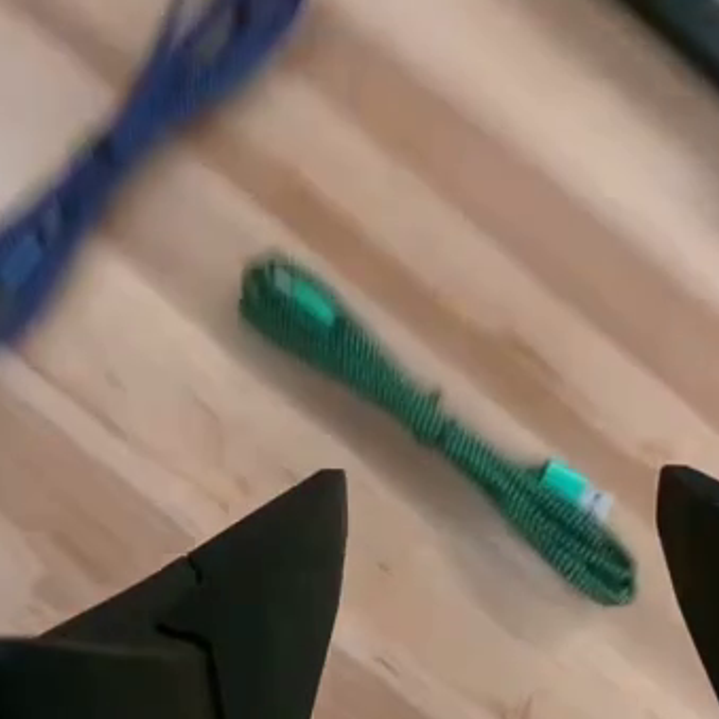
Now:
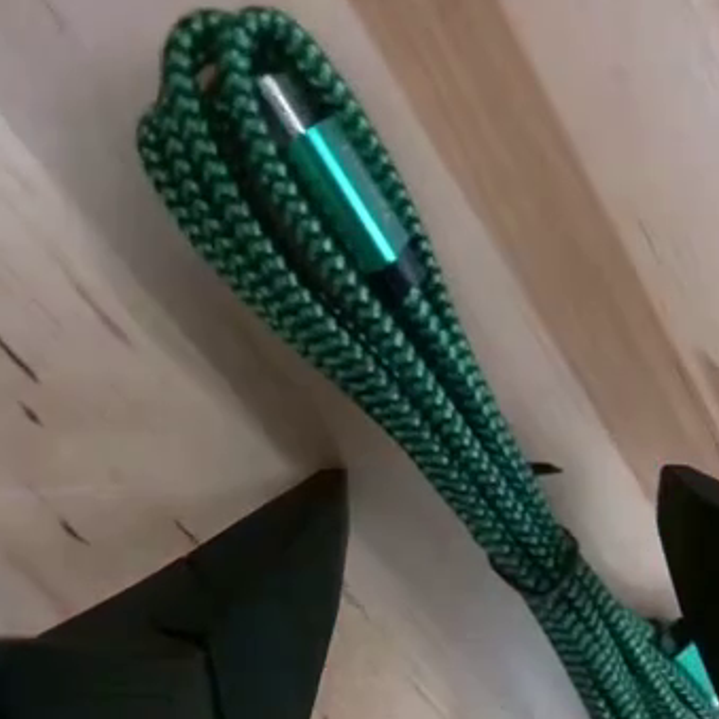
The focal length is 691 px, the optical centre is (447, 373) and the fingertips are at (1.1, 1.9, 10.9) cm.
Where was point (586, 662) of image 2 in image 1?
[489, 485]
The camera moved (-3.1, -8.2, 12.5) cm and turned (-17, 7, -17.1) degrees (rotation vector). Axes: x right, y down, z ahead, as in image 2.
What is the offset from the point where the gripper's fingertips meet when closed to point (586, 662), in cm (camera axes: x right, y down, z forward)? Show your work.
In image 1: (489, 485)
Lens distortion: small
With the camera's turn undone = (489, 485) rotated by (17, -7, 17.1) degrees = (401, 276)
Shift in y = 276 - 662 = -386 px
Pixels from centre = 276 - 373 = -97 px
Depth = (focal length * move down - pixels from centre * move ahead) / shift = (691 * (-8.2) - (-97) * 12.5) / (-386) = (-5666.2 - (-1212.5)) / (-386) = -4453.7 / (-386) = 11.5 cm
Right of the camera = (x - centre x) * depth / focal length = (586 - 447) * 11.5 / 691 = 2.3 cm
Down from the camera = (y - centre y) * depth / focal length = (662 - 373) * 11.5 / 691 = 4.8 cm
Offset = (right, down, depth) - fingertips = (2.3, 4.8, 11.5) - (1.1, 1.9, 10.9) = (1.2, 2.9, 0.6) cm
Between the fingers? no
